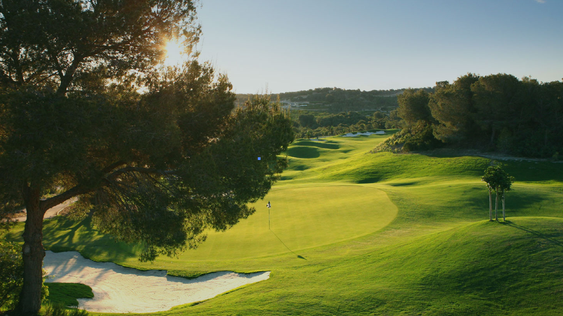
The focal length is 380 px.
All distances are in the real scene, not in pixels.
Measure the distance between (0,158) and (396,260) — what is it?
1327 cm

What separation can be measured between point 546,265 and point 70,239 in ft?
81.8

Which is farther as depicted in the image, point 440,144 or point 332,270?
point 440,144

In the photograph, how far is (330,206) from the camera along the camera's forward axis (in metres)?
25.4

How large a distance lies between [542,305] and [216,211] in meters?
9.44

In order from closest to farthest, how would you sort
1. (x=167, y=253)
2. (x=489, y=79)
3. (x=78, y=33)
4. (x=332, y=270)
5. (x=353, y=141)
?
(x=78, y=33)
(x=167, y=253)
(x=332, y=270)
(x=489, y=79)
(x=353, y=141)

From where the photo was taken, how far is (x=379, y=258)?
15.6 meters

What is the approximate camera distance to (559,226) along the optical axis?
48.8 feet

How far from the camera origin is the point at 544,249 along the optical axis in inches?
523

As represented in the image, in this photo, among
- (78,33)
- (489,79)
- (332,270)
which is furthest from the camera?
(489,79)

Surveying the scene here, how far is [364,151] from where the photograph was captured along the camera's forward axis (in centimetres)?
5907

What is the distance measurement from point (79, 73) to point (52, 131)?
214 cm

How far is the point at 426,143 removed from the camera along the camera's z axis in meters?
46.4

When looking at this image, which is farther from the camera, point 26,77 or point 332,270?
point 332,270

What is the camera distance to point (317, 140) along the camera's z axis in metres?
72.1

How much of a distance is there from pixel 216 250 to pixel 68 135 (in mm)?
13845

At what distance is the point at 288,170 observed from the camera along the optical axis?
5052 cm

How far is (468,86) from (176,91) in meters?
42.8

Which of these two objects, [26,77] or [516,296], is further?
[516,296]

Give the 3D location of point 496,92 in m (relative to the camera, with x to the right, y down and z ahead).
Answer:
(22.06, -6.77, 40.39)

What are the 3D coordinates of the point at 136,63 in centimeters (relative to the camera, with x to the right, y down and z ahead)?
(-375, -245, 955)

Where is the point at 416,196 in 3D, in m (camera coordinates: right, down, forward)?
(9.14, 2.64, 26.35)

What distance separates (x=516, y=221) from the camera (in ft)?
51.7
